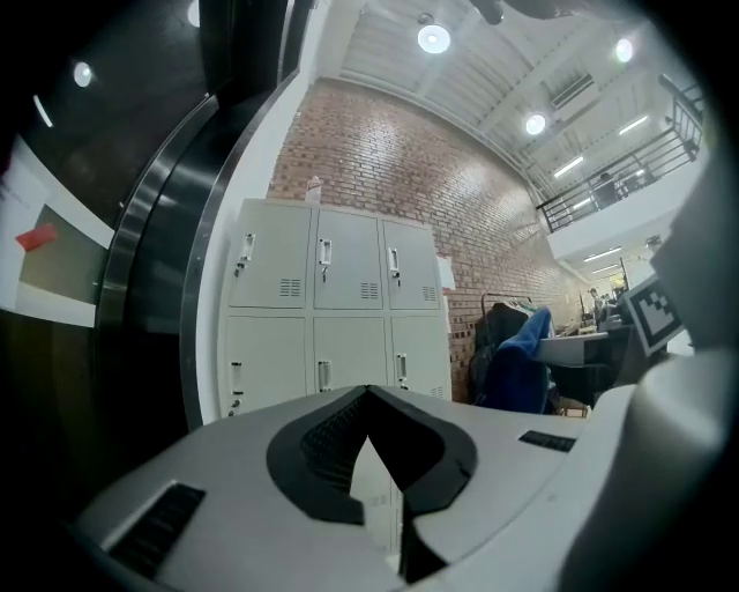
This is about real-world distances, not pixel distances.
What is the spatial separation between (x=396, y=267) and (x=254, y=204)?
2.081 feet

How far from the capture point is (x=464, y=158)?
2.05m

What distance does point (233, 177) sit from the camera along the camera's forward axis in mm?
480

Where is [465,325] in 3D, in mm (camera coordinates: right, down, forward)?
(806, 239, 1332)

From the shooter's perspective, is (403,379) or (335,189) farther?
(335,189)

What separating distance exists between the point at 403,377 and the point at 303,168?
1.54 m

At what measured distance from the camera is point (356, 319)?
24.15 inches

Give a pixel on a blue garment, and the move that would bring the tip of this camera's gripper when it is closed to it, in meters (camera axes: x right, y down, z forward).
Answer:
(520, 359), offset (0.145, 0.010, 0.029)

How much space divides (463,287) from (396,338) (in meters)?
1.07

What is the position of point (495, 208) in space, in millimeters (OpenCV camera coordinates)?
(1792, -1245, 1992)

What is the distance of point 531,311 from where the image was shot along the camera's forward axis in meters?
1.13

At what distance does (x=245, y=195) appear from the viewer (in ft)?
2.08

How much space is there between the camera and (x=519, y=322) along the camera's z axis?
1.06 m

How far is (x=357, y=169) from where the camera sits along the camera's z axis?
129.3 cm

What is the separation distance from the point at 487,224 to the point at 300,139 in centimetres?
220.3

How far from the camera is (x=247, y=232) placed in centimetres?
54.4

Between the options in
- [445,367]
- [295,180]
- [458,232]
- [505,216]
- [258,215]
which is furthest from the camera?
[505,216]

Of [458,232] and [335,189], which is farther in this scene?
[458,232]
